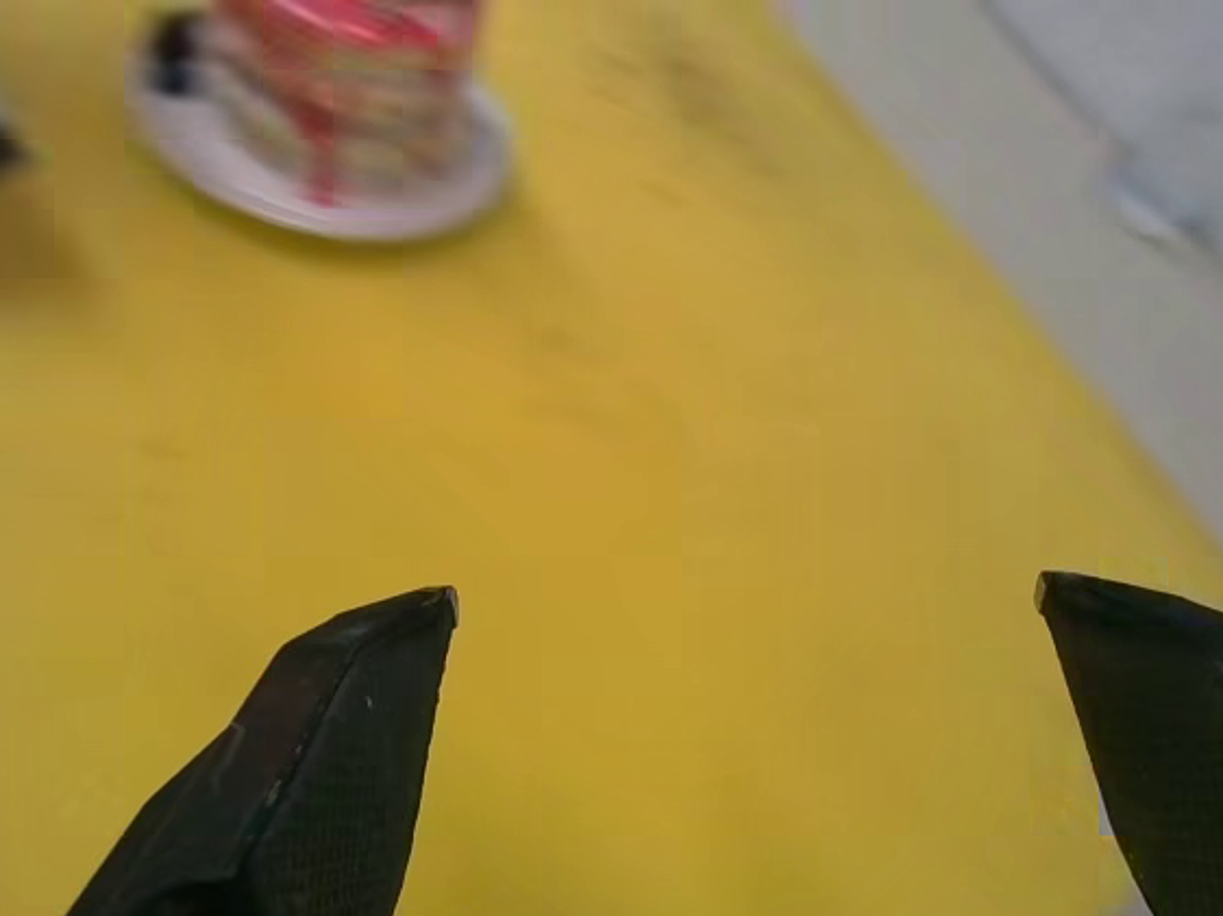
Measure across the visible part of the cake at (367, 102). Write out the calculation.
Real size ≈ 8.2 cm
Edge pixels: (212, 102), (468, 102)
Apparent size = 468 - 212 = 256 px
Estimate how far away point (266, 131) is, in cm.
25.2
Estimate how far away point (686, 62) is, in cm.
42.3
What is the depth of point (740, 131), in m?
0.410
